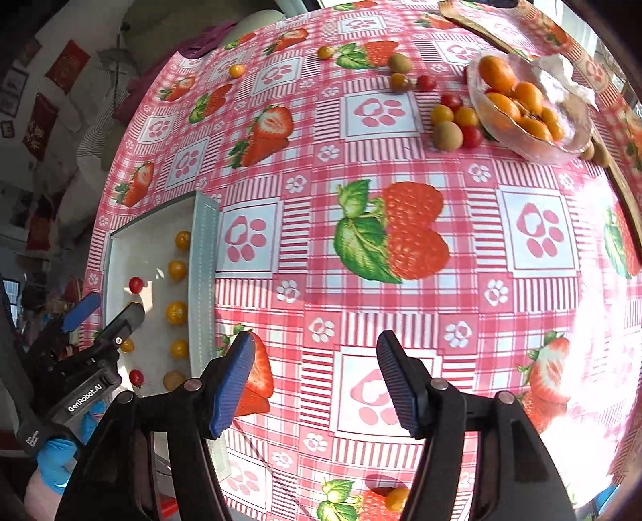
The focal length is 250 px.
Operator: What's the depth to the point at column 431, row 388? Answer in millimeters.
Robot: roughly 70 millimeters
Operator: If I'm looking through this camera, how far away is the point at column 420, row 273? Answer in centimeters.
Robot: roughly 15.9 centimeters
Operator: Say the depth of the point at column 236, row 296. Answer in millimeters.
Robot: roughly 210 millimeters
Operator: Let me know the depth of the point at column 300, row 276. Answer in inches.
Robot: roughly 7.5 inches
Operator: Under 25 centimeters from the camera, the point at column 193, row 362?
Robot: yes
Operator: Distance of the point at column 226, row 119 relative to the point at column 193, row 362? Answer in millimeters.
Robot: roughly 296 millimeters
